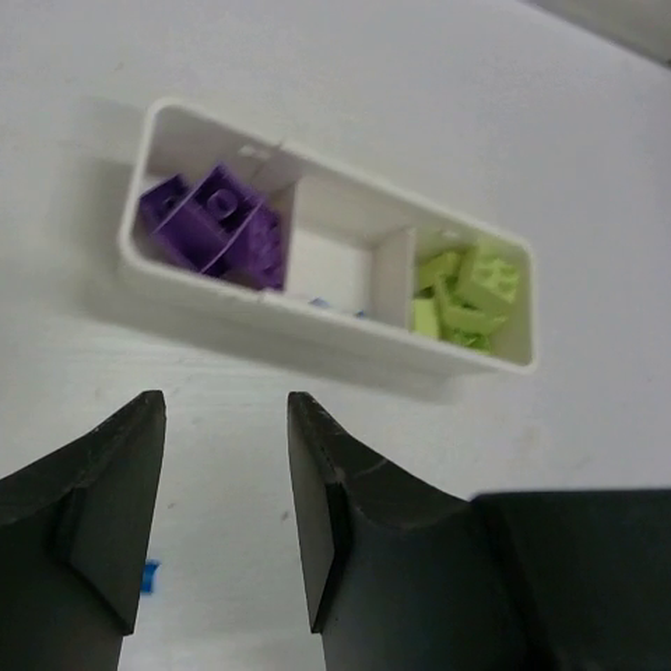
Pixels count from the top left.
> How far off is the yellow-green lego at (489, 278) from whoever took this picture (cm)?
Around 34.7 cm.
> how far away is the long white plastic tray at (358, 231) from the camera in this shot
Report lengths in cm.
Estimated at 37.5 cm.
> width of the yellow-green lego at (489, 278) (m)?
About 0.039 m across.
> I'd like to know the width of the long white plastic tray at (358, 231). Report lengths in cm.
Something like 10.4 cm.
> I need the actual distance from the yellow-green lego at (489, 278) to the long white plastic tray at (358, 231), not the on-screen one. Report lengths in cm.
It's about 9.1 cm.
